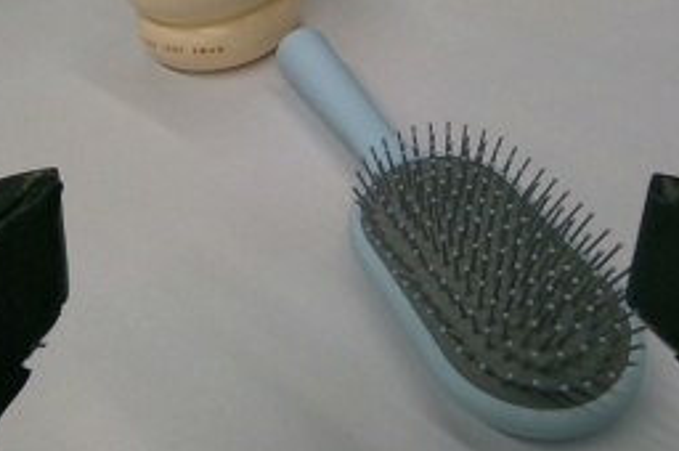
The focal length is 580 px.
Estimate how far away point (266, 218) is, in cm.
25.3
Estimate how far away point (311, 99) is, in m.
0.293
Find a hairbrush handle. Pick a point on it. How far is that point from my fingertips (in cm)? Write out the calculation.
Where the fingertips would meet: at (334, 176), depth ≈ 11.2 cm
Hairbrush handle: at (322, 80), depth ≈ 28.8 cm
Ahead = object depth - fingertip depth = 28.8 - 11.2 = 17.6 cm
Right of the fingertips ≈ 0.8 cm
Down from the fingertips ≈ -3.8 cm
Straight-line distance = √(ahead² + right² + down²) = √(17.6² + 0.8² + (-3.8)²) = 18.0 cm
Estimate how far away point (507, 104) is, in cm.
28.3
